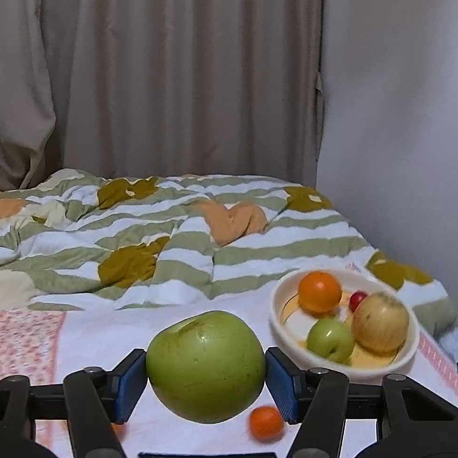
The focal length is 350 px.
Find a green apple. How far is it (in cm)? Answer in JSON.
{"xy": [205, 365], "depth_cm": 12.8}
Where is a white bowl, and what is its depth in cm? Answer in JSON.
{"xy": [286, 289], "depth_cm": 45.8}
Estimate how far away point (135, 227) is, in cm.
97.7
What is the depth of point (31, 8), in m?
0.833
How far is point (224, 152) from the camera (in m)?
1.476
